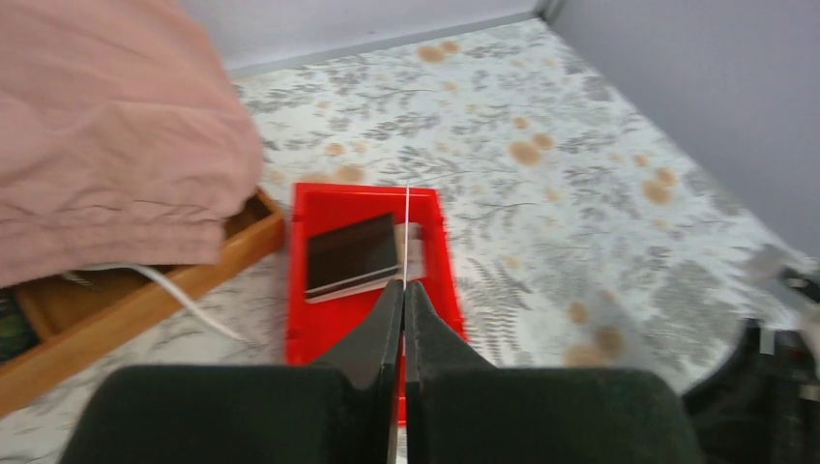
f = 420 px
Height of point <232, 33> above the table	4 centimeters
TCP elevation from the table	21 centimeters
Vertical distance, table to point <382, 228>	6 centimeters
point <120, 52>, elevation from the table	12 centimeters
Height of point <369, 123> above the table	0 centimeters
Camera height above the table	35 centimeters
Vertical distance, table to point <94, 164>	11 centimeters
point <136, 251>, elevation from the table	7 centimeters
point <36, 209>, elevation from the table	10 centimeters
